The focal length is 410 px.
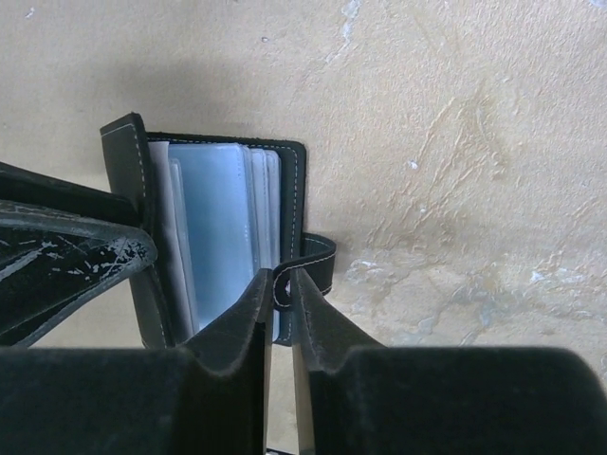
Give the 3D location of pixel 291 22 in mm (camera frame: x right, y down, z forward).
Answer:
(-5, -82, 164)

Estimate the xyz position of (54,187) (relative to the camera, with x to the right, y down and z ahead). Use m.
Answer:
(-0.088, -0.014, 0.142)

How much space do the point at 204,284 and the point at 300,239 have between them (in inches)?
1.95

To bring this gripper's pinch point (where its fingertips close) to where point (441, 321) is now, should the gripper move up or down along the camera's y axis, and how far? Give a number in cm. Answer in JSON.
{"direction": "down", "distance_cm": 2.6}

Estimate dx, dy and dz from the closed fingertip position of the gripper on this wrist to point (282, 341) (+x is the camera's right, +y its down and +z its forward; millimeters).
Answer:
(-3, 41, 62)

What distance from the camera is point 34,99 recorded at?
0.20m

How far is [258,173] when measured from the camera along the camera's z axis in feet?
0.57

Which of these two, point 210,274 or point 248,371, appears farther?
point 210,274

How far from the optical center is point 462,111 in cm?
16.1

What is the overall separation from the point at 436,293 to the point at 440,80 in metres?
0.09

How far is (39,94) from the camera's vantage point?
201 millimetres

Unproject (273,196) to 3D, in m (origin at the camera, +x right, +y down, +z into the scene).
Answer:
(-0.013, -0.013, 0.181)

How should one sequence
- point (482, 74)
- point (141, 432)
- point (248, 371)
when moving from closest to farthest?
point (141, 432), point (248, 371), point (482, 74)

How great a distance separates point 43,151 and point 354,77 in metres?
0.17

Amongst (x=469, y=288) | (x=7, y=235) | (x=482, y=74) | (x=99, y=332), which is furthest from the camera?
(x=99, y=332)

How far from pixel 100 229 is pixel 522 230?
159 mm

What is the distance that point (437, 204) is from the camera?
175mm

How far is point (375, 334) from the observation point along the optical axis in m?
0.20

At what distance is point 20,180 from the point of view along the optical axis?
0.14 metres

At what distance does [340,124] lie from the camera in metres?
0.17

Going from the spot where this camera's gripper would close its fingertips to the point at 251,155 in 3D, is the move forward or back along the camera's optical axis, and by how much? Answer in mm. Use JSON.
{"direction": "forward", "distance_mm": 23}

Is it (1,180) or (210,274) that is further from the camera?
(210,274)

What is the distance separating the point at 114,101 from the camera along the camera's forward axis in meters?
0.19

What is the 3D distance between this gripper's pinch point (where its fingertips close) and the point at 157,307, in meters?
0.06

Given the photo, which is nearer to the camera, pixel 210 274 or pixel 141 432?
pixel 141 432

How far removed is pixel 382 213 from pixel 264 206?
5.2 cm

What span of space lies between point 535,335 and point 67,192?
20.0cm
